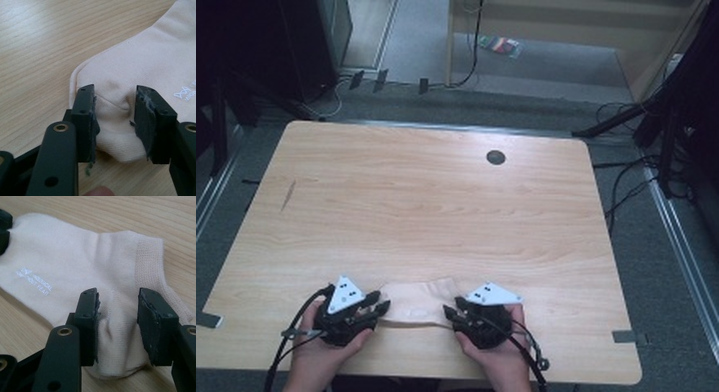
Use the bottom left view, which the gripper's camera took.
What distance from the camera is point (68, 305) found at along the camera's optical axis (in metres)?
0.104

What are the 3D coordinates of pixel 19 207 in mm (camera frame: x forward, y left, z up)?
(214, 93, 103)

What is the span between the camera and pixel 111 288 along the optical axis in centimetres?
10.1

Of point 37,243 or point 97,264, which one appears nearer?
point 97,264

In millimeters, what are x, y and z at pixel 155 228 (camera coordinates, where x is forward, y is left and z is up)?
(148, -49, 55)

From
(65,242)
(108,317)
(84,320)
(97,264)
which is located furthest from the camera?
(65,242)

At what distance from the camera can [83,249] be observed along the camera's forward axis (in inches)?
5.21

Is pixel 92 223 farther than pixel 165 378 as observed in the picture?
Yes

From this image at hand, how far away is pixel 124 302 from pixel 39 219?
0.125 m

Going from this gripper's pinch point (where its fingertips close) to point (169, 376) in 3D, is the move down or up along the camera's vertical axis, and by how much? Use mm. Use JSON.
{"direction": "down", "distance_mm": 37}

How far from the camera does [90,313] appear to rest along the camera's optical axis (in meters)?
0.072

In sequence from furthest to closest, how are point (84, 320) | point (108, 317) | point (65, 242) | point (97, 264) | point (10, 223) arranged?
1. point (10, 223)
2. point (65, 242)
3. point (97, 264)
4. point (108, 317)
5. point (84, 320)

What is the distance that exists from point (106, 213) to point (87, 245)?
5.9cm

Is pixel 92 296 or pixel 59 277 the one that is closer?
pixel 92 296

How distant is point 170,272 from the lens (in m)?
0.124

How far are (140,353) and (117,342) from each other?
0.041 ft

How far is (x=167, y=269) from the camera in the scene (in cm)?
12.5

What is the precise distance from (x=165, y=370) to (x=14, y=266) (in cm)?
13.2

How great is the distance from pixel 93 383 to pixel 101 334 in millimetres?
26

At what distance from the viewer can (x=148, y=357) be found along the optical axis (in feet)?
0.271

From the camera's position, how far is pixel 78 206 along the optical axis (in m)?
0.188

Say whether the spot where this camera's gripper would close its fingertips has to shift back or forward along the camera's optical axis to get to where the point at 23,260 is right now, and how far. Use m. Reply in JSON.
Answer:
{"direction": "forward", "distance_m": 0.035}

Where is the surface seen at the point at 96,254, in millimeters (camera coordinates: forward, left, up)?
(122, 1, 27)

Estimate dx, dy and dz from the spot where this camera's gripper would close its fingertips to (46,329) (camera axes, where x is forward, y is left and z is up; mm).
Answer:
(3, 45, -16)

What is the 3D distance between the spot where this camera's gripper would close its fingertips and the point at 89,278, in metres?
0.025

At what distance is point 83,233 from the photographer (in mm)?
147
